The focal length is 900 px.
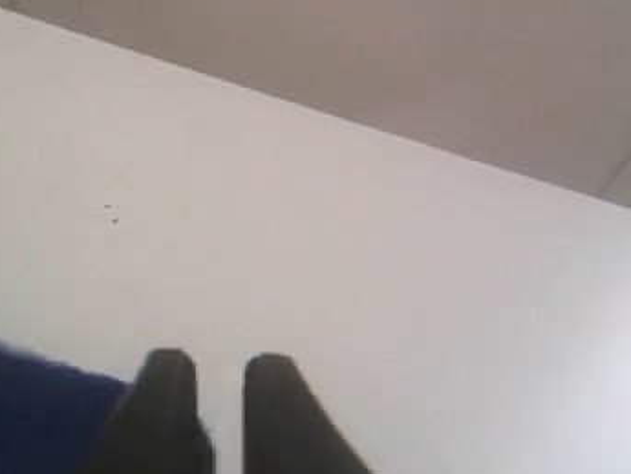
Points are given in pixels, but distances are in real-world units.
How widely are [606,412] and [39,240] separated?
18.3 cm

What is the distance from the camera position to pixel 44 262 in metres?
0.26

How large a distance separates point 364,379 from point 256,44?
51.7 centimetres

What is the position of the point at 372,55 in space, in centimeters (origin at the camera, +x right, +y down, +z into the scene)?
(4.7, -15.0, 74.7)

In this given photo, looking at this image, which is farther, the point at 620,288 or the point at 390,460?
the point at 620,288

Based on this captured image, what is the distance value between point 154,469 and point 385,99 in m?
0.71

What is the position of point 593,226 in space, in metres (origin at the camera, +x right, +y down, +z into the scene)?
(0.108, -0.005, 0.371)

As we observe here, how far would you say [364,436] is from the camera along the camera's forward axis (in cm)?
25.7

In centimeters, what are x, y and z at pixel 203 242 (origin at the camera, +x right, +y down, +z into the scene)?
(-3.6, 0.2, 28.9)

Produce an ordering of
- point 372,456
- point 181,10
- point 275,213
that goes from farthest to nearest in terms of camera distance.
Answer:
point 181,10 → point 275,213 → point 372,456

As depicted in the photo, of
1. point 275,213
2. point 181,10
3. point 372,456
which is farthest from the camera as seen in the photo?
point 181,10

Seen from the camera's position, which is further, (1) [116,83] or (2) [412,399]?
(1) [116,83]

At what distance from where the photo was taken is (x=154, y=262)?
0.901 feet

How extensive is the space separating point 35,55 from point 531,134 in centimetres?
55.1

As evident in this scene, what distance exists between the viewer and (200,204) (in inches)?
11.82

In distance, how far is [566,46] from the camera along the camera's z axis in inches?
29.00

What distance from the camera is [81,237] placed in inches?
10.67

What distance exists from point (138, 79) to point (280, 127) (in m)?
0.06

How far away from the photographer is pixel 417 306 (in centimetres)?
30.3

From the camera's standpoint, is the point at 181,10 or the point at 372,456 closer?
the point at 372,456

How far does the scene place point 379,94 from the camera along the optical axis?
0.77 metres

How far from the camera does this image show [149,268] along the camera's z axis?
0.27 m
